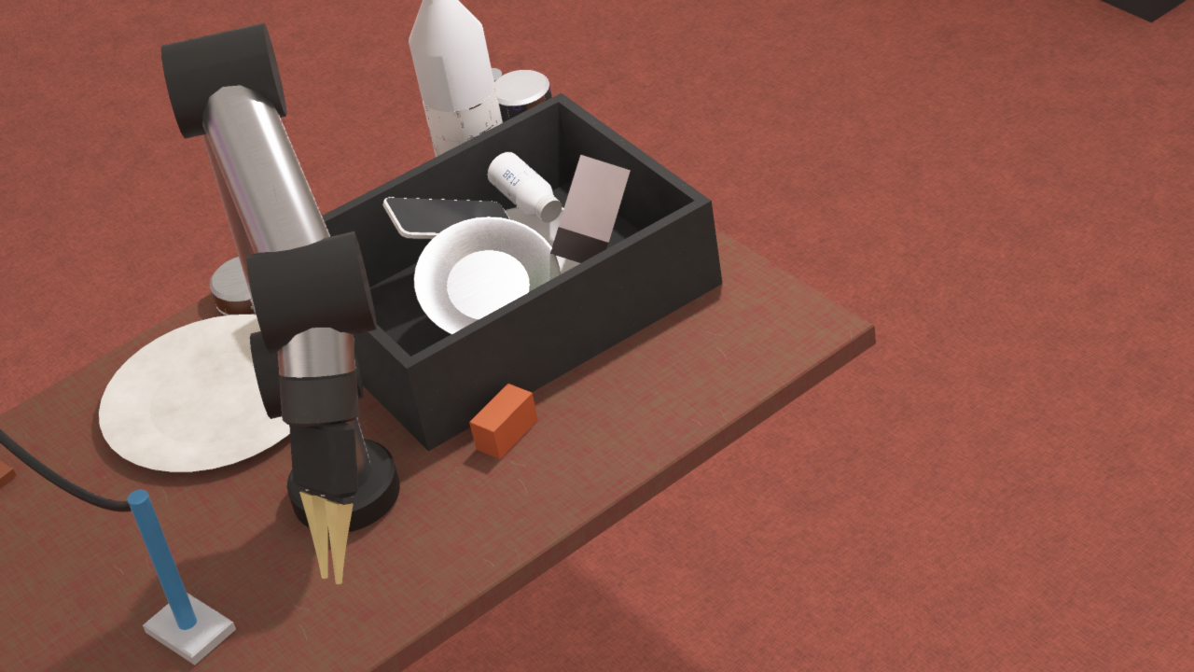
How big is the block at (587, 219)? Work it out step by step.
Real span ~ 11.4 cm
Endpoints: (575, 260), (605, 162)
Span in pixels = sqrt((605 - 575)**2 + (260 - 162)**2) = 102 px
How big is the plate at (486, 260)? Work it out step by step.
Real span ~ 15.5 cm
Endpoints: (418, 298), (536, 233)
Span in pixels = sqrt((536 - 418)**2 + (298 - 233)**2) = 135 px
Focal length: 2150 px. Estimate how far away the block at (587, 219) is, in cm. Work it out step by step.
Depth = focal length * real span / span in pixels = 2150 * 11.4 / 102 = 240.3 cm
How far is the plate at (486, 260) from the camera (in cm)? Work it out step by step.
Depth = focal length * real span / span in pixels = 2150 * 15.5 / 135 = 246.9 cm
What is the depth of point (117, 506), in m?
2.080
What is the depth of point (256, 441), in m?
2.351
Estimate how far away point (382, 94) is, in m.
4.349
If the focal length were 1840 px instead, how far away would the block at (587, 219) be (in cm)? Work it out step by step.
Depth = focal length * real span / span in pixels = 1840 * 11.4 / 102 = 205.6 cm
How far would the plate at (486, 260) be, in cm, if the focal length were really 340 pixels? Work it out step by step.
Depth = focal length * real span / span in pixels = 340 * 15.5 / 135 = 39.0 cm
